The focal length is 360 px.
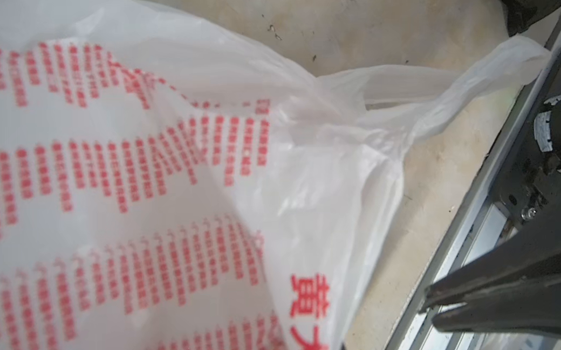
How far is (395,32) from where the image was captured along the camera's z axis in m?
0.285

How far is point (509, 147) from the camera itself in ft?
1.049

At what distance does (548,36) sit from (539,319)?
36.0cm

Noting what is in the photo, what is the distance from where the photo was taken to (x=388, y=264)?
0.904ft

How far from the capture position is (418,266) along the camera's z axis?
0.284m

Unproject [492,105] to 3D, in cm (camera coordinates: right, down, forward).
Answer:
(19.8, -6.1, 31.9)

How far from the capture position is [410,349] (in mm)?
278

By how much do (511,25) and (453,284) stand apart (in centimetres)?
31.5

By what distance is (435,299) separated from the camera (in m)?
0.127

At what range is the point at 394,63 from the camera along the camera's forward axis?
0.284 metres

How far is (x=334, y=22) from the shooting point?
10.48 inches

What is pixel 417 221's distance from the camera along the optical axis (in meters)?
0.286

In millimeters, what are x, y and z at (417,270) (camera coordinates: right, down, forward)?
(108, 68, 284)

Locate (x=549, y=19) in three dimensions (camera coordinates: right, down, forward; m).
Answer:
(0.281, -0.151, 0.344)
